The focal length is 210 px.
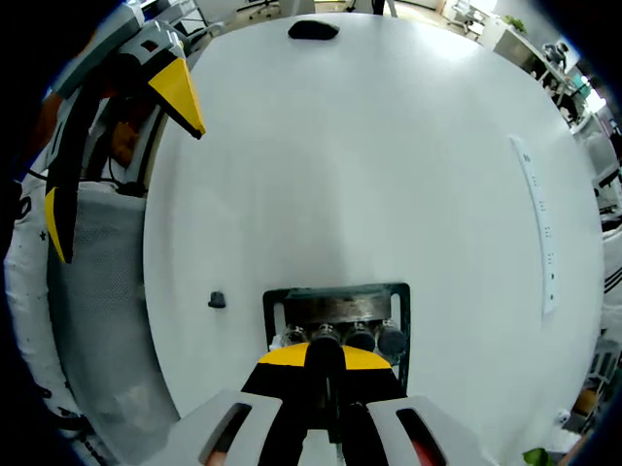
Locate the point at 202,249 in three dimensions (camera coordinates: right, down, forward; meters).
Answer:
(-0.125, 0.002, 0.193)

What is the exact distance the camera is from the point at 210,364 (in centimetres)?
18.0

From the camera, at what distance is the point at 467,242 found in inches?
7.14

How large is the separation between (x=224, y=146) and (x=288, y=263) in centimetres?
16.2

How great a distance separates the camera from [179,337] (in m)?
0.18

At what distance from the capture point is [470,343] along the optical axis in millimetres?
169

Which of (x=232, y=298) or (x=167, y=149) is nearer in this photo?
(x=232, y=298)

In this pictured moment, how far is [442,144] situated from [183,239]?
32.4 centimetres

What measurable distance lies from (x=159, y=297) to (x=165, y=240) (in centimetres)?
7.1

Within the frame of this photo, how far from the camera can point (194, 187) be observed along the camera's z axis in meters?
0.20

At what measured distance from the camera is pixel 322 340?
0.12m

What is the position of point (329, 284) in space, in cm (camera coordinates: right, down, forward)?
(0.8, 3.4, 18.4)

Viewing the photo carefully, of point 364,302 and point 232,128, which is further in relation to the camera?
point 232,128

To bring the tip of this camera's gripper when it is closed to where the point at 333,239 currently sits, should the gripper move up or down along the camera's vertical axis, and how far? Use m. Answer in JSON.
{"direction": "up", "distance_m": 0.069}

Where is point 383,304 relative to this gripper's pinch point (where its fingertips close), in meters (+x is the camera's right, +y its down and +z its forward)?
(0.040, -0.021, 0.012)

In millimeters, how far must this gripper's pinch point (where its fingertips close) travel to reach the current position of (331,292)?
39

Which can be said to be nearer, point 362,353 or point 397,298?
point 362,353

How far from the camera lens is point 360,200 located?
0.19m

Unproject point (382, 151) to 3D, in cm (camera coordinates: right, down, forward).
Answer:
(6.5, -10.1, 19.5)

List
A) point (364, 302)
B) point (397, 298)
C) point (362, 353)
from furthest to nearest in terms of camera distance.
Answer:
point (397, 298) > point (364, 302) > point (362, 353)

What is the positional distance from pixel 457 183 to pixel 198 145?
0.32 m

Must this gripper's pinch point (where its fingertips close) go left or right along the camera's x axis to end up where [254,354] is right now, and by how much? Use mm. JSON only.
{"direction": "left", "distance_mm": 71}

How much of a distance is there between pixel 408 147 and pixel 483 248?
0.14 metres

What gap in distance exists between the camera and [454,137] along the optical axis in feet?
0.64

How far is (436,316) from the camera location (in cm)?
17.6

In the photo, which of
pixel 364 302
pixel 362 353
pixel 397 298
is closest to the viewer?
pixel 362 353

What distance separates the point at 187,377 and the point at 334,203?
0.892ft
